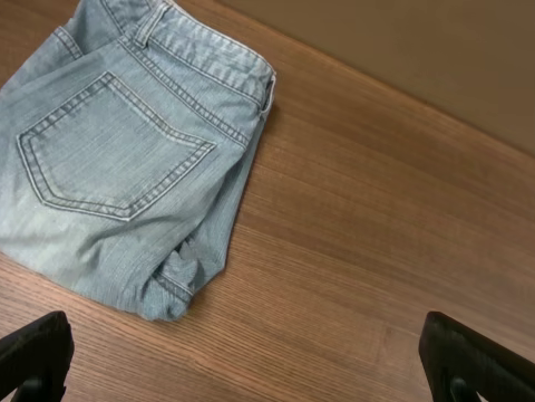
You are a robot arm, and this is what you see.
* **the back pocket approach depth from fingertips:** 22 cm.
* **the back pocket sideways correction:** Left by 12 cm.
